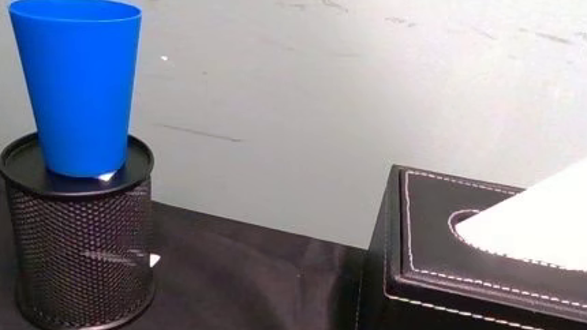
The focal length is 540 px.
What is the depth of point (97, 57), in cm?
24.8
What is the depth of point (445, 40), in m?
0.569
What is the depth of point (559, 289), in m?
0.242
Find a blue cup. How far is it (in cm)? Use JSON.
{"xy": [75, 42], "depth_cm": 24.1}
